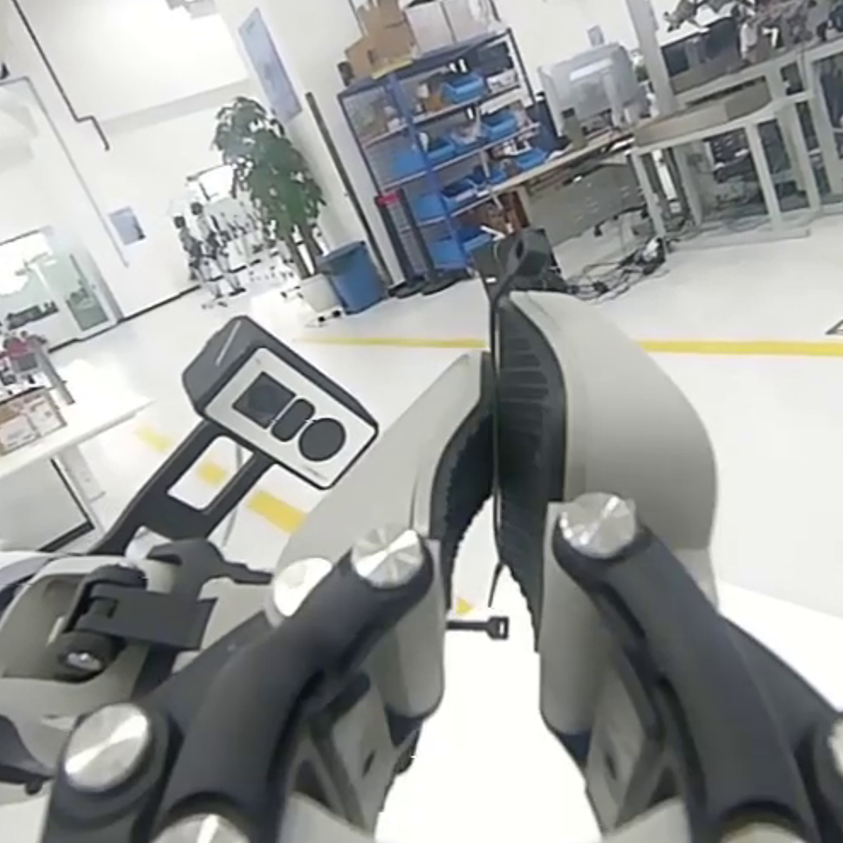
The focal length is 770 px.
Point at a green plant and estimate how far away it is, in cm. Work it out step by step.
Pixel: (261, 156)
Endpoints: (222, 110), (316, 236)
Apparent span = √((316 − 222)² + (236 − 110)²) = 157 px
True span ≈ 114.5 cm
Distance from the camera = focal length × true span ÷ apparent span = 770 × 114.5 ÷ 157 = 561.6 cm
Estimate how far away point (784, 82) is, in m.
3.964
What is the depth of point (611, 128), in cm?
439.9
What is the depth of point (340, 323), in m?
5.761
